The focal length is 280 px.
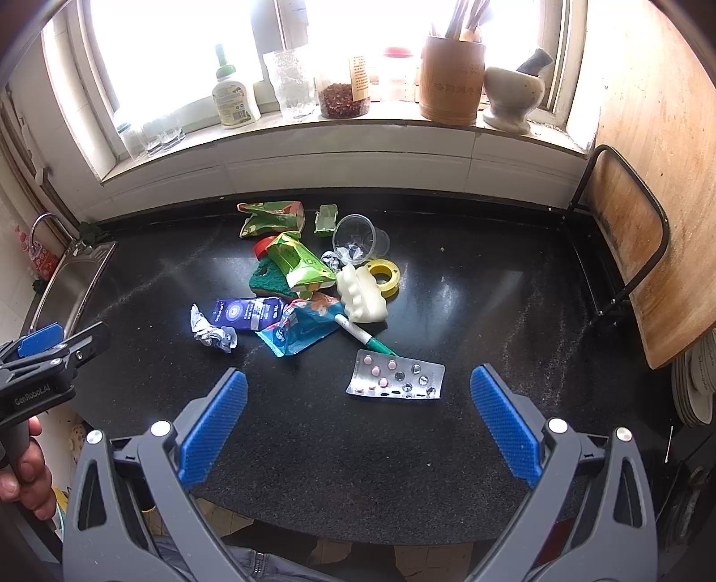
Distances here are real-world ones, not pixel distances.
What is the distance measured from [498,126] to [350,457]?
20.18 inches

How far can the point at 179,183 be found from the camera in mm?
477

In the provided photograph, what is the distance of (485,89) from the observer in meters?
0.31

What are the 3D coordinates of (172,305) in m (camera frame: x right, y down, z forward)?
(-0.339, 0.021, 0.414)

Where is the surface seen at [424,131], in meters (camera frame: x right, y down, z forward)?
(0.098, -0.251, 0.365)

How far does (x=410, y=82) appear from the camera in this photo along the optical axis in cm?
35.2

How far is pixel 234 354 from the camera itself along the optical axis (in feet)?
1.18

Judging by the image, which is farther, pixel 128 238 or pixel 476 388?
pixel 128 238

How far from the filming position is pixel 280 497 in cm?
25.2

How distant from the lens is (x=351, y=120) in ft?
1.20

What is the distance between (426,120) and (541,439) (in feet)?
1.40

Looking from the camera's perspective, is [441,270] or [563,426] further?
[441,270]

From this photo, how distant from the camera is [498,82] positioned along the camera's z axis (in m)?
0.27

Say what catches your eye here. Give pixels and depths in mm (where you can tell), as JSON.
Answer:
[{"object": "spice jar", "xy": [344, 96], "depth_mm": 348}, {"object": "yellow tape roll", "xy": [386, 270], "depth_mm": 399}, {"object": "pill blister", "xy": [396, 380], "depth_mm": 324}, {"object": "metal rack", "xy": [663, 219]}, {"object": "bamboo utensil holder", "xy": [452, 80], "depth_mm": 277}, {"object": "mortar", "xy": [514, 96], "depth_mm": 280}]

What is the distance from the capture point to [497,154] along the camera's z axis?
371mm

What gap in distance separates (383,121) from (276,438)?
46.8 centimetres

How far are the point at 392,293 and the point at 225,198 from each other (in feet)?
1.32

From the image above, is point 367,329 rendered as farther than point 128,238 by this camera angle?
No
